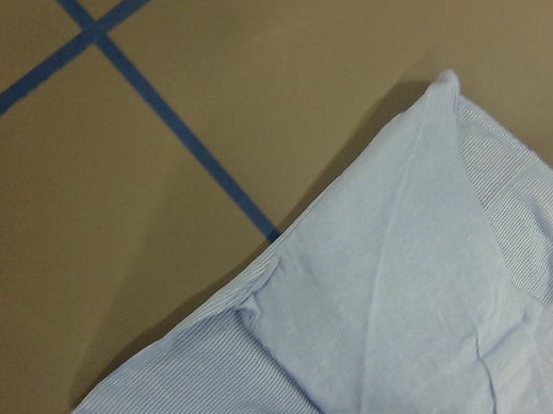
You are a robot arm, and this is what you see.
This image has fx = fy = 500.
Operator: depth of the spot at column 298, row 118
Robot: 36.1 centimetres
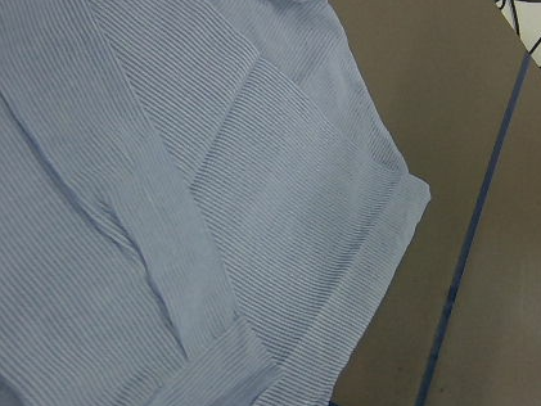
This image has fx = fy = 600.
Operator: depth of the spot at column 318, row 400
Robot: 37.8 centimetres
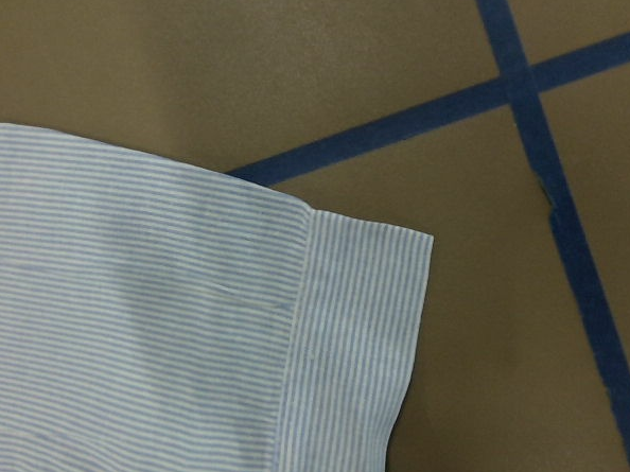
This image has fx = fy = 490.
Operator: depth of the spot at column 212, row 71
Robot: 18.4 centimetres
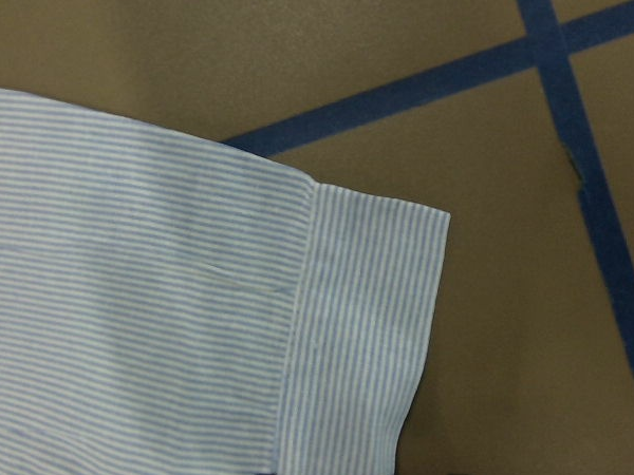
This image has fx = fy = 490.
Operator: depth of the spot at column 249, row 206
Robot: 16.0 centimetres
